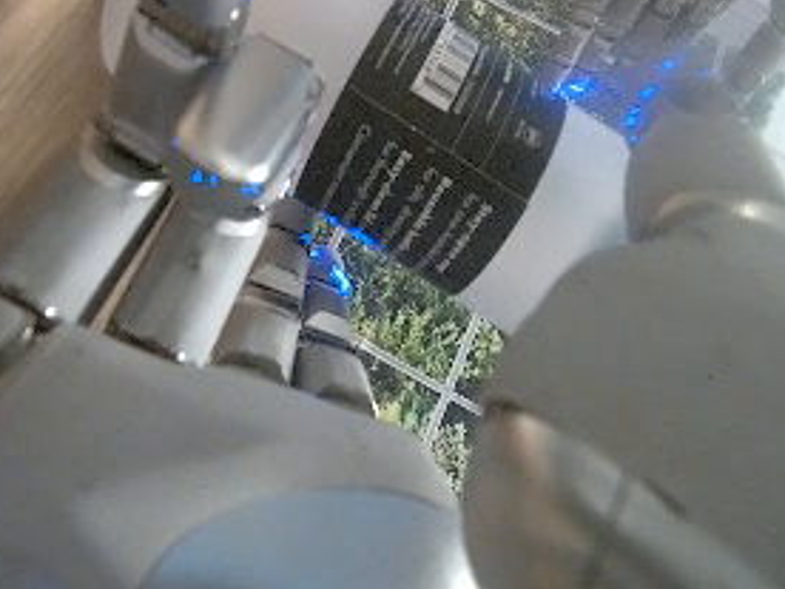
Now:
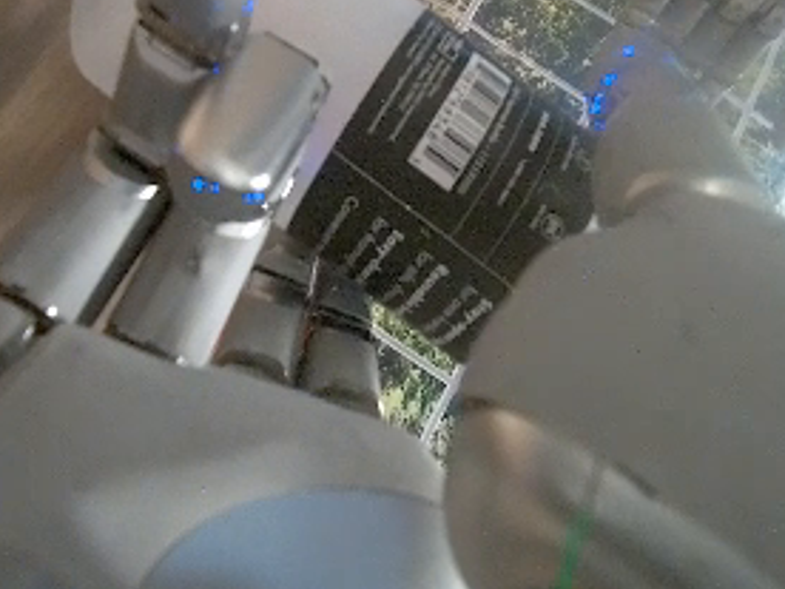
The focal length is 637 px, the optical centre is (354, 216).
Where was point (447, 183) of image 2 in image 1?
[444, 106]
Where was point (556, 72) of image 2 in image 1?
hidden
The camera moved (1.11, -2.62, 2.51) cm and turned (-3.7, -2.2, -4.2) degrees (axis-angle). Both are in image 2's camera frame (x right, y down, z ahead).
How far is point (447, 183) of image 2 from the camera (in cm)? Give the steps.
Same point in image 1: (444, 106)
Lens distortion: small, but non-square pixels can throw off triangulation
Depth ≈ 12.5 cm
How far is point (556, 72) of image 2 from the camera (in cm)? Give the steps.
Same point in image 1: hidden, so can't triangulate
Depth ≈ 85.8 cm
